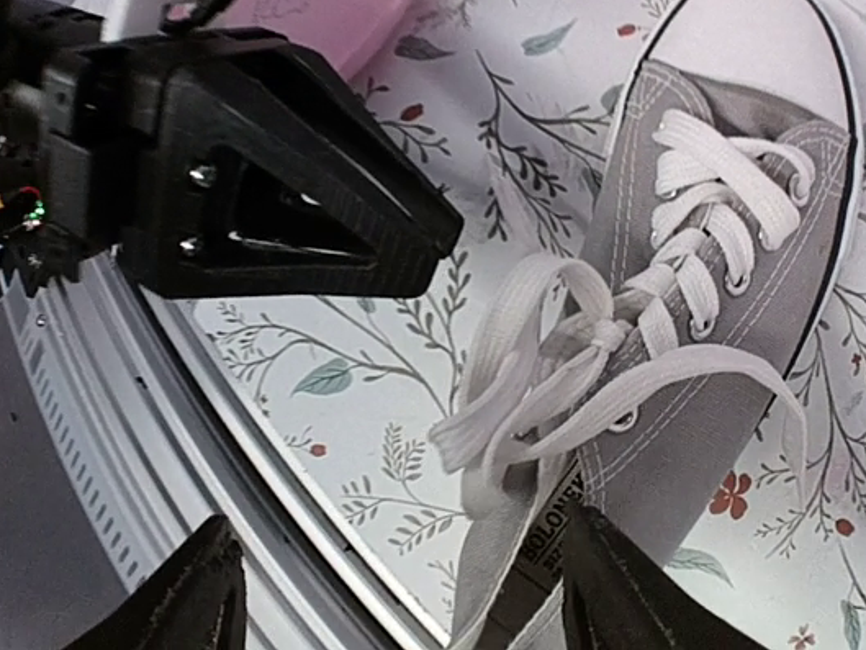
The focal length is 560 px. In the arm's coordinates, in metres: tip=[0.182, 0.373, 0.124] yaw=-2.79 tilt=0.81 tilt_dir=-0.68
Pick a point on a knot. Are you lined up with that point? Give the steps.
Knot: at (609, 336)
Spot straight below the gripper: (490, 493)
Gap right in the image ≈ 0.033 m
Gap up in the image ≈ 0.038 m
Image right, in the arm's axes = (cos(yaw), sin(yaw)) = (cos(-2.79), sin(-2.79)) = (-0.939, -0.344)
Image up, in the arm's axes = (-sin(yaw), cos(yaw)) = (0.344, -0.939)
Move = gap right * image right + gap up * image up = 0.033 * (-0.939, -0.344) + 0.038 * (0.344, -0.939) = (-0.018, -0.047) m
New position = tip + move = (0.182, 0.373) + (-0.018, -0.047) = (0.164, 0.326) m
Length of the move = sqrt((-0.018)^2 + (-0.047)^2) = 0.050 m
Lined up (within 0.02 m)? 0.050 >= 0.02, so no
